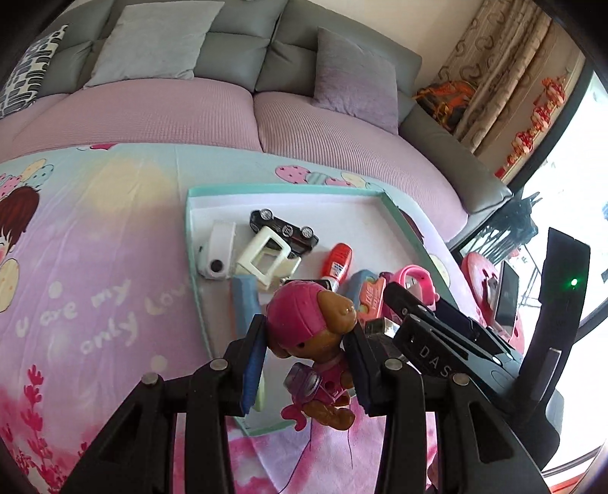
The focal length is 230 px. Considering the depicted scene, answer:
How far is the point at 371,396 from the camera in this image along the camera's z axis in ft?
0.218

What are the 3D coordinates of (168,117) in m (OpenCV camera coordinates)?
(-0.266, -0.285, 0.339)

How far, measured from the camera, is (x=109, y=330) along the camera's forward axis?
0.137 meters

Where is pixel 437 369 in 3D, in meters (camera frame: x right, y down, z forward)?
(0.067, 0.053, 0.092)

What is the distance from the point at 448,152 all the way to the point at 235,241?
39.49 inches

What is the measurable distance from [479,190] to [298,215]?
84.0 cm

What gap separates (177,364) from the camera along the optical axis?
0.489ft

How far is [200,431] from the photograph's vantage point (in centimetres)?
4.7

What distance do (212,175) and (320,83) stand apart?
640mm

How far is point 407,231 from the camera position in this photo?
0.323 m

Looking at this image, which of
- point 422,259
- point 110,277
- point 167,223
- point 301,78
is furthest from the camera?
point 301,78

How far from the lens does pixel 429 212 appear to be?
629mm

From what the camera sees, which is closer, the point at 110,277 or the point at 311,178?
the point at 110,277

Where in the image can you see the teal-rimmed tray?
(196, 266)

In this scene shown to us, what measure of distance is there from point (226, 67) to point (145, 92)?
1.205 feet

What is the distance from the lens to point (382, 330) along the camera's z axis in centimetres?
18.1

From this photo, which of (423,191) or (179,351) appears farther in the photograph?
(423,191)

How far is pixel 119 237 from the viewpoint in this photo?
181 millimetres
